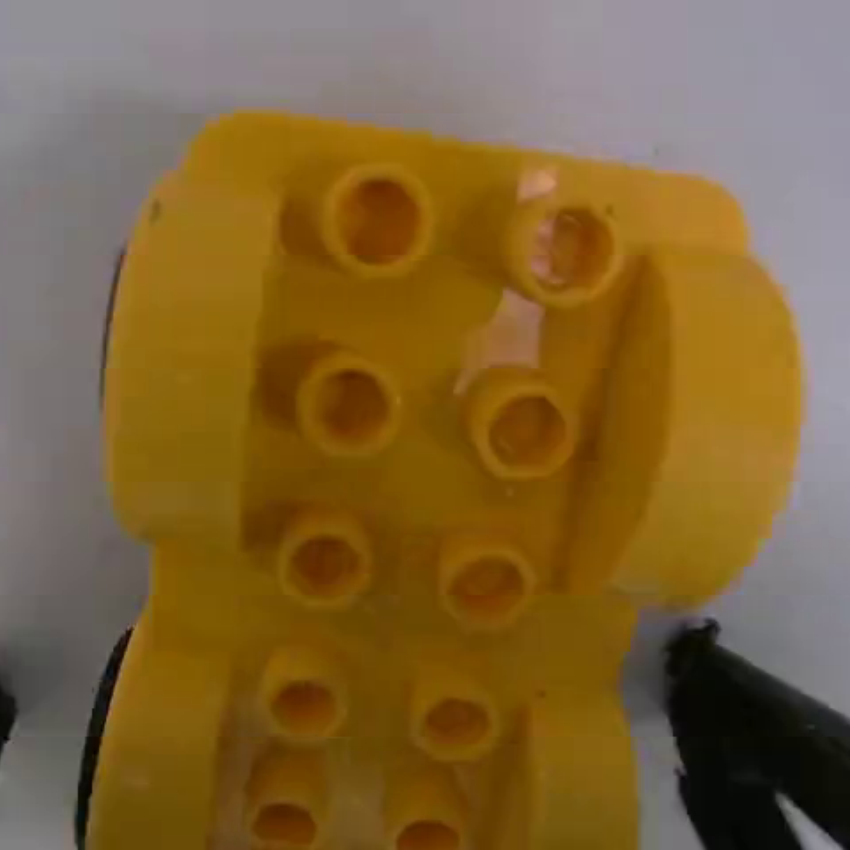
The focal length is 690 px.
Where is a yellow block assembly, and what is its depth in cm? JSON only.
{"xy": [450, 406], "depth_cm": 6.3}
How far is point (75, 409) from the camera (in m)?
0.09
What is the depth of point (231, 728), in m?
0.07
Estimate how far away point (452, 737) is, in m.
0.07
